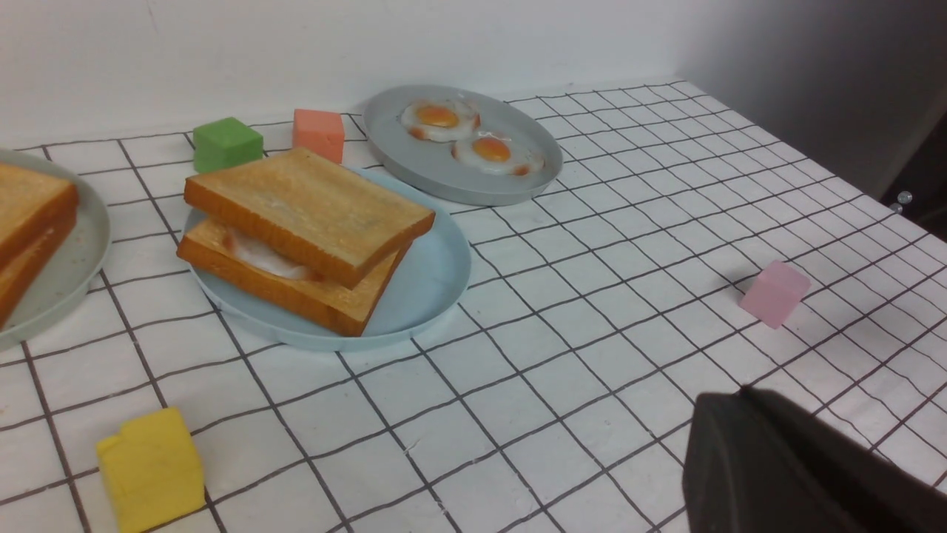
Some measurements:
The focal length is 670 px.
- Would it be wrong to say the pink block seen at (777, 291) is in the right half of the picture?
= no
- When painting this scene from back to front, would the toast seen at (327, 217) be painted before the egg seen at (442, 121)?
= no
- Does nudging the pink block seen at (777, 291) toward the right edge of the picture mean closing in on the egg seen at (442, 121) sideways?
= no
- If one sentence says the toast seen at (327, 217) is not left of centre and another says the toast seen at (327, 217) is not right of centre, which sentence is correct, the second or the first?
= the second
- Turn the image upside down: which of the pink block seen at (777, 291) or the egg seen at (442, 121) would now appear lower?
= the egg
